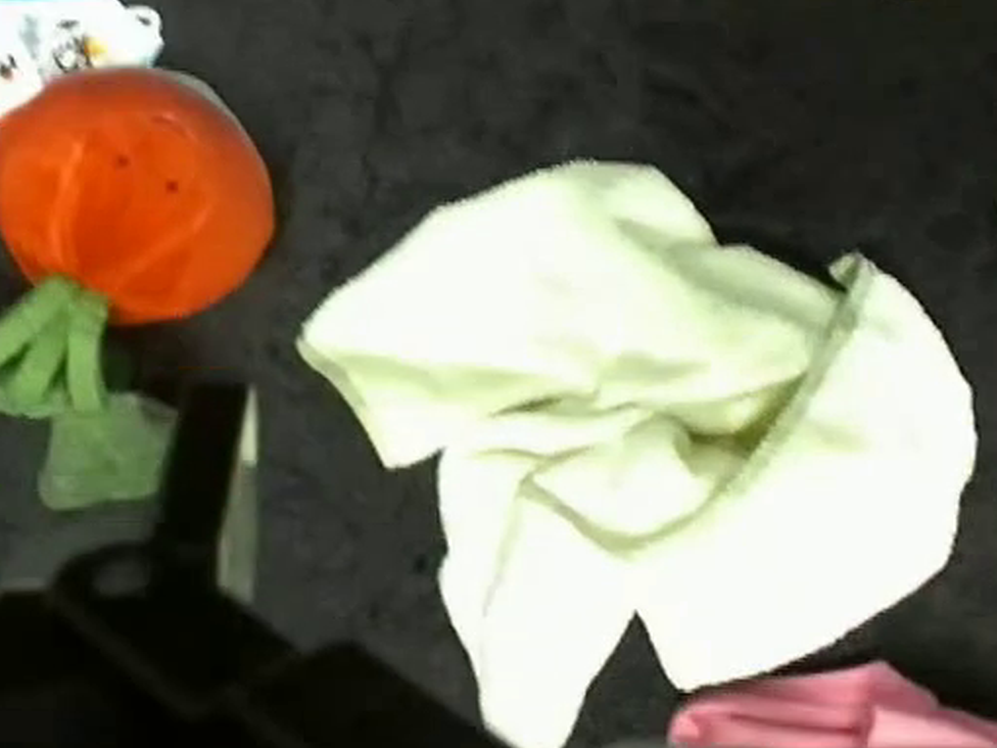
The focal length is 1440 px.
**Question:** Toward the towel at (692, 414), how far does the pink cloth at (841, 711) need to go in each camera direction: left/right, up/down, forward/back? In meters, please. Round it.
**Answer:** 0.06 meters left; 0.10 meters up; 0.03 meters back.

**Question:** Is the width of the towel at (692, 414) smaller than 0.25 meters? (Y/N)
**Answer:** Y.

